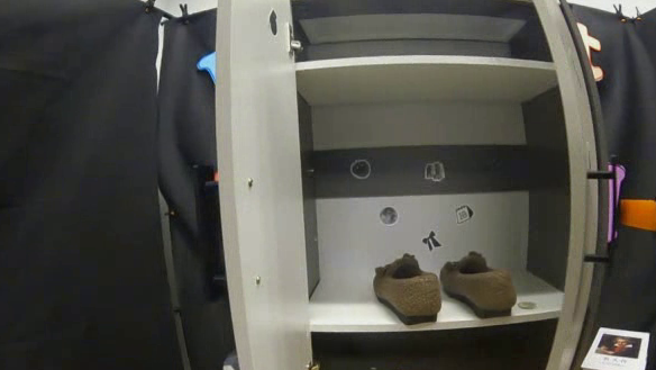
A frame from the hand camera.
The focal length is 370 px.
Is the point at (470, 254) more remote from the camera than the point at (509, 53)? No.
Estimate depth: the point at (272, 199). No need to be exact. 39 cm.
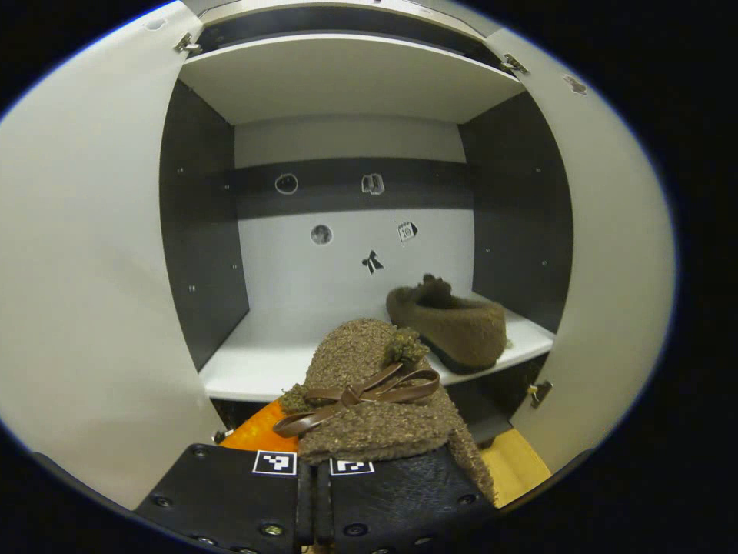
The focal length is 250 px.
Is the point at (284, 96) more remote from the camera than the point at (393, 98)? No.
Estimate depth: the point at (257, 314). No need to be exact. 45 cm.
